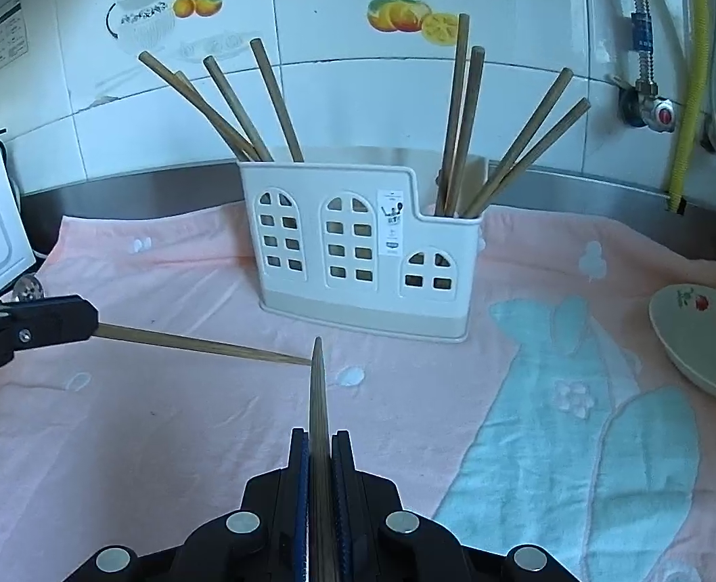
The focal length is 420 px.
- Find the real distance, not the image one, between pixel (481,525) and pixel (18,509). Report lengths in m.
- About 0.300 m.
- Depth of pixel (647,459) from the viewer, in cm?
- About 22.0 cm.
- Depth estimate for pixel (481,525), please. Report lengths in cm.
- About 19.6 cm.
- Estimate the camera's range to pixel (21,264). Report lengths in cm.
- About 49.0 cm.
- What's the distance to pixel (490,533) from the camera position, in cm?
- About 19.1 cm.
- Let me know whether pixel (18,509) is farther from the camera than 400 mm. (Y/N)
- N.
